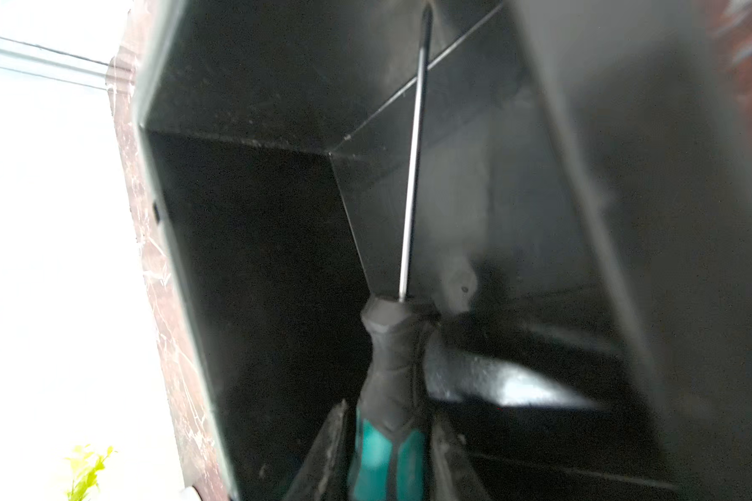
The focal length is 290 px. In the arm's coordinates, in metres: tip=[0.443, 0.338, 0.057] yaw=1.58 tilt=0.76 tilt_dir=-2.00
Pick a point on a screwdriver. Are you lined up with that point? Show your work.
Screwdriver: at (384, 478)
Going straight down, the gripper lands at: (441, 364)
Offset right in the image ≈ 0.017 m (measured in the arm's xy plane; from this camera angle, the point appears left of the landing spot)
Offset up in the image ≈ 0.003 m
Image right, in the arm's axes = (cos(yaw), sin(yaw)) = (cos(1.58), sin(1.58)) = (-0.009, 1.000)
Image up, in the arm's axes = (-sin(yaw), cos(yaw)) = (-1.000, -0.009)
Move = offset right · image right + offset up · image up = 0.017 · (-0.009, 1.000) + 0.003 · (-1.000, -0.009) = (-0.003, 0.017) m
Target = tip + move = (0.443, 0.338) + (-0.003, 0.017) = (0.440, 0.355) m
Distance to move = √((-0.003)² + 0.017²) = 0.017 m
Lined up (within 0.02 m)? 0.017 < 0.02, so yes
